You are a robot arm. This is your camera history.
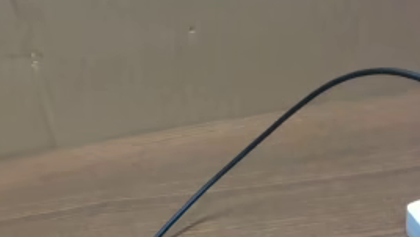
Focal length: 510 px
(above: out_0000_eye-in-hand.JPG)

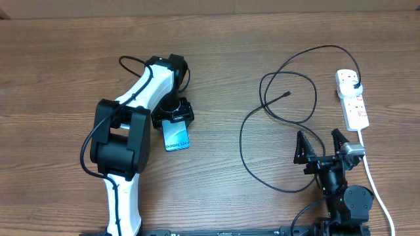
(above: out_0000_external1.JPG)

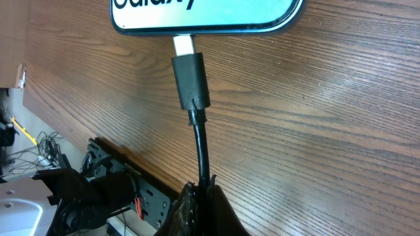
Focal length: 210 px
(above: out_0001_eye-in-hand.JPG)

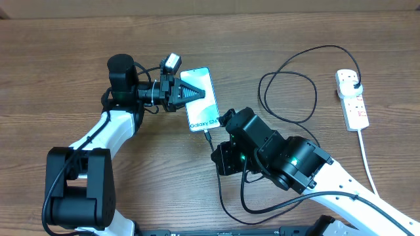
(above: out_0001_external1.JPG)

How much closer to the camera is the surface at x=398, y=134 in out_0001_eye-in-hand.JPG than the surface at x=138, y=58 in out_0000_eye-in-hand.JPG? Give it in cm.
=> 39.0 cm
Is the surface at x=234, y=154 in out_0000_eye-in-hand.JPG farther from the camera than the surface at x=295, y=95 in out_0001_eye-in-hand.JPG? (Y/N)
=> Y
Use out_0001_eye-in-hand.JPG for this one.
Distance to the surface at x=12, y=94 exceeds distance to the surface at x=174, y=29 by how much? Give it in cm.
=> 285.4 cm
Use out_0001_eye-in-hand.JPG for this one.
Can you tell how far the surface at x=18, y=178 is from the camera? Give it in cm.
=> 25.4 cm
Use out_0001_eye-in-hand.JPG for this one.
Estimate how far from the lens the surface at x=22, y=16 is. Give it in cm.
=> 62.2 cm
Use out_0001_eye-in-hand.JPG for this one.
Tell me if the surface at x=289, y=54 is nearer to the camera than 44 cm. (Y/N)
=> Y
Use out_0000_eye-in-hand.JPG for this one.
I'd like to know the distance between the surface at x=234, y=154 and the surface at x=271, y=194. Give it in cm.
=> 9.0 cm
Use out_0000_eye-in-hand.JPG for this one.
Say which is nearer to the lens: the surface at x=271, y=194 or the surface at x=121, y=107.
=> the surface at x=271, y=194
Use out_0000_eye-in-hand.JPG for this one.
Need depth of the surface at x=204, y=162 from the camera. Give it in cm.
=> 54.6 cm
